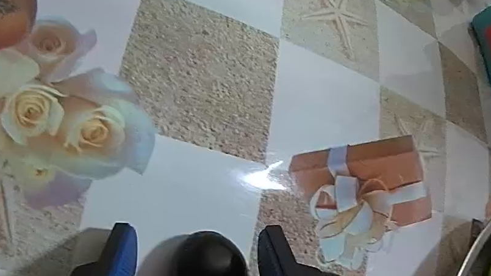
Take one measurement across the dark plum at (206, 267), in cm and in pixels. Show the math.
True span: about 2.6 cm
Edges: (169, 275), (244, 259)
Apparent span = sqrt((244 - 169)^2 + (275 - 259)^2) = 77 px
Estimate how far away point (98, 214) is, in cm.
12.6
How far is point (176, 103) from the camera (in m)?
0.144
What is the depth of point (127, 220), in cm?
12.8
